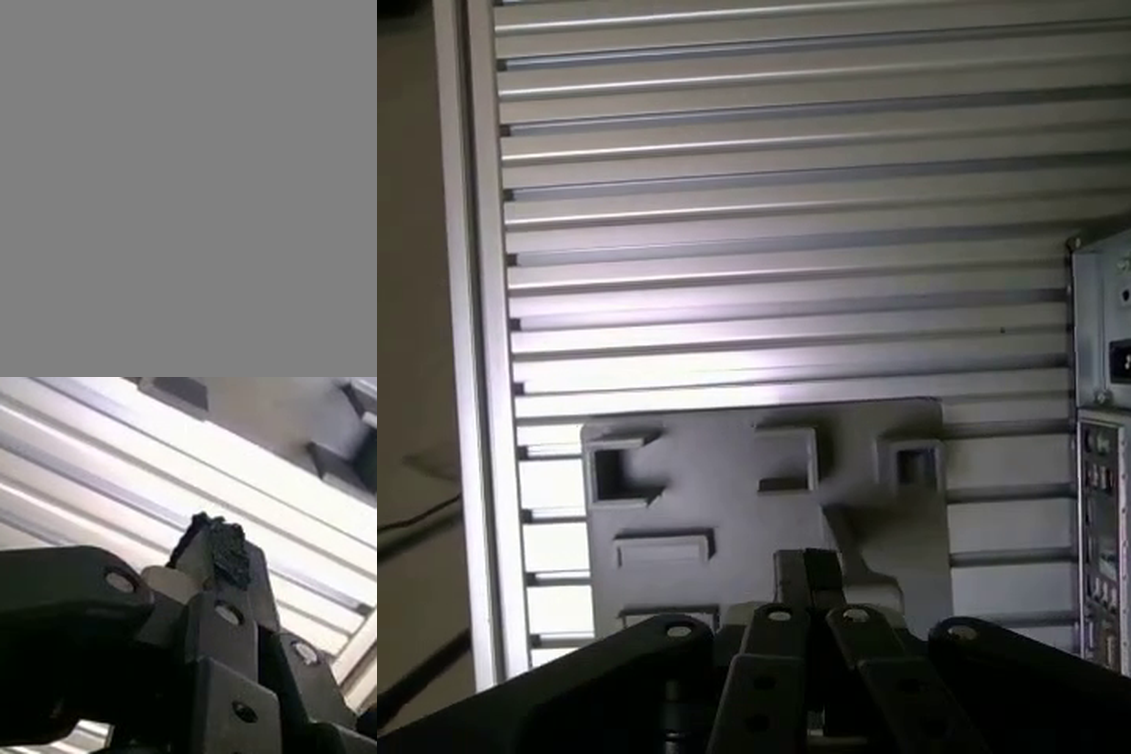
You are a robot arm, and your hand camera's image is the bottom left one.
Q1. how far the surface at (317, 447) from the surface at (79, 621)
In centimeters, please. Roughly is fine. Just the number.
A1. 28

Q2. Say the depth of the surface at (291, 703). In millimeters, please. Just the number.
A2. 108

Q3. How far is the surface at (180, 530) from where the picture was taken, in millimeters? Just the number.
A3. 394

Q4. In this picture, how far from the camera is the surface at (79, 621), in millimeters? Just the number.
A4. 99

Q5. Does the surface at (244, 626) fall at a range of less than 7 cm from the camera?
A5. No

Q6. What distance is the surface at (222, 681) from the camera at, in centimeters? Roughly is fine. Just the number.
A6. 9

